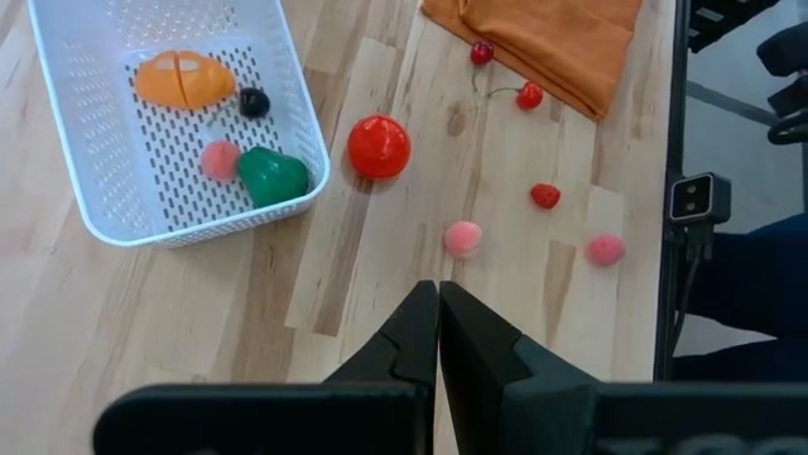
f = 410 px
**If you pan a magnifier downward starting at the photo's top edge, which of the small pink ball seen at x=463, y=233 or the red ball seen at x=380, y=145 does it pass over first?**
the red ball

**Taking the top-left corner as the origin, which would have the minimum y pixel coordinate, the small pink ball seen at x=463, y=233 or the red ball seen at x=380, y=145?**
the red ball

